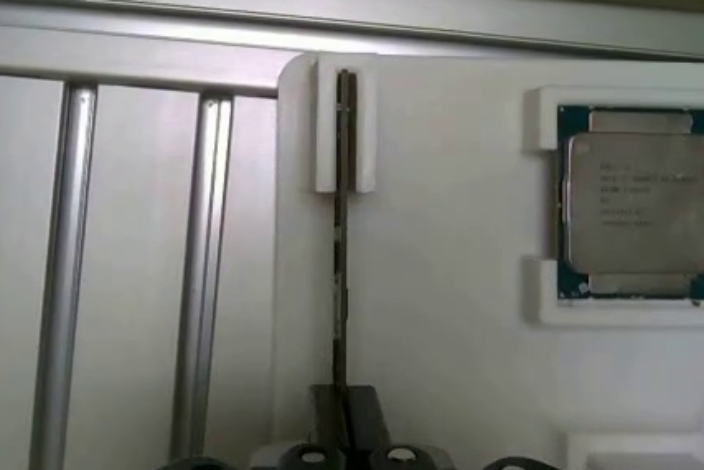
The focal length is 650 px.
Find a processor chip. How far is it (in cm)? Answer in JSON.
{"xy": [638, 167], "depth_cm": 17.7}
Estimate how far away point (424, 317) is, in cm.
18.5
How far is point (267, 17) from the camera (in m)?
0.196
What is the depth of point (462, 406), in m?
0.183
